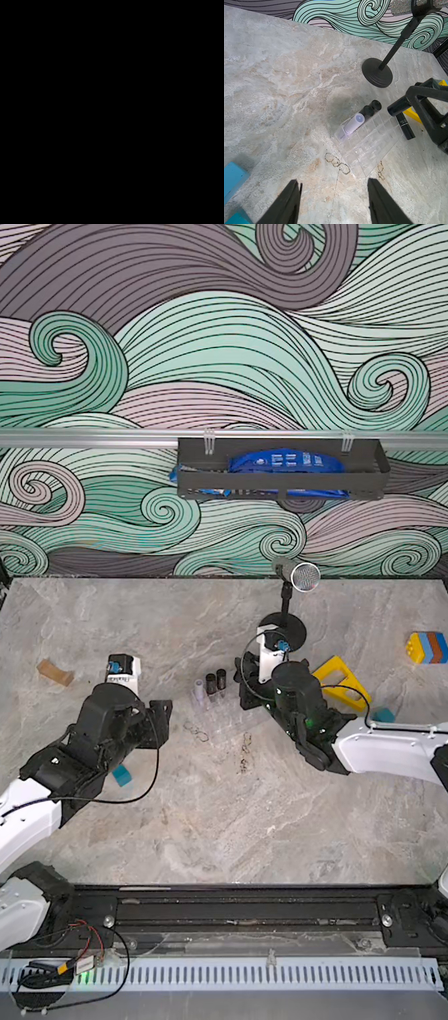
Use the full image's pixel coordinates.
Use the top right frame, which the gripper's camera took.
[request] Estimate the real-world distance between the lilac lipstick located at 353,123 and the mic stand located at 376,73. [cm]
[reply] Roughly 26.6 centimeters.
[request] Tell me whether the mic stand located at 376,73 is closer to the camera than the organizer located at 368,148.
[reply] No.
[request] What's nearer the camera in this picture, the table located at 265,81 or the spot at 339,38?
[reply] The table located at 265,81.
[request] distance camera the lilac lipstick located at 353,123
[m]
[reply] Roughly 0.196 meters.
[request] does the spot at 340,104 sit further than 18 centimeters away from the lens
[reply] Yes.
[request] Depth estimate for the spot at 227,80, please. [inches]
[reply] Roughly 10.2 inches.
